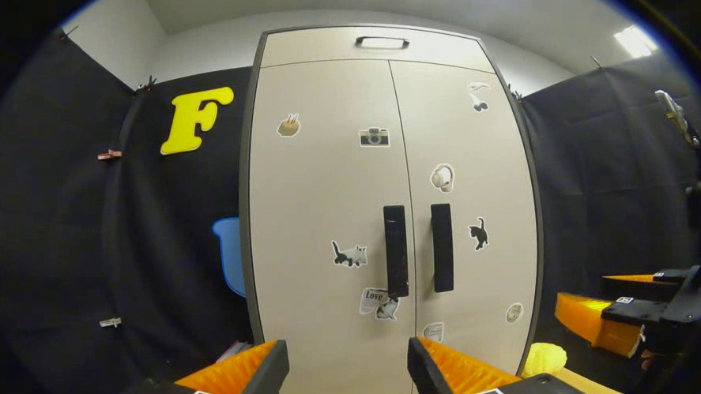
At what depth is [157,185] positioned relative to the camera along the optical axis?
28.59 inches

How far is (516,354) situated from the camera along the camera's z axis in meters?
0.323

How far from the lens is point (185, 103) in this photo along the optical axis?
0.803 metres

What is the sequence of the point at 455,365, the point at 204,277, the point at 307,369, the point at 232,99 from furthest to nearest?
the point at 232,99 → the point at 204,277 → the point at 307,369 → the point at 455,365

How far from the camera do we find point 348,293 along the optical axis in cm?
35.6

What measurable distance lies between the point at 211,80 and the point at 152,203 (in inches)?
23.88

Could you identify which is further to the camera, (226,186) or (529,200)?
(226,186)

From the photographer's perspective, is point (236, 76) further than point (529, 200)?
Yes

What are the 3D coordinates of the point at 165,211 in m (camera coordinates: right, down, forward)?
(-0.651, 0.037, 0.719)

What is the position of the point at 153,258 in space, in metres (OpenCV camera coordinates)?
(-0.700, 0.225, 0.672)

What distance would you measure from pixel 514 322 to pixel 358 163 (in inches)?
16.75

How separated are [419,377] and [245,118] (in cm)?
46.2

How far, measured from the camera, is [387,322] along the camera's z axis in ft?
1.144

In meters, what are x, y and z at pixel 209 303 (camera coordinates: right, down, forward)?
(-0.484, 0.400, 0.693)

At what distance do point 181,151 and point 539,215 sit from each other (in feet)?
3.491

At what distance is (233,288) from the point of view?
0.702 metres

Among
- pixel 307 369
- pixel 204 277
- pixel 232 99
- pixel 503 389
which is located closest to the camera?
pixel 503 389

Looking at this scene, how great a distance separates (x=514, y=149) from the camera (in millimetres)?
389

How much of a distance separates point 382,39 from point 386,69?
0.111 meters

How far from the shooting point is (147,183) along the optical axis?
2.357ft

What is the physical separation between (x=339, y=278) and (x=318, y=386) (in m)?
0.246

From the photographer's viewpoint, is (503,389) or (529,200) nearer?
(503,389)

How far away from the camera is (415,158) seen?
0.394 m
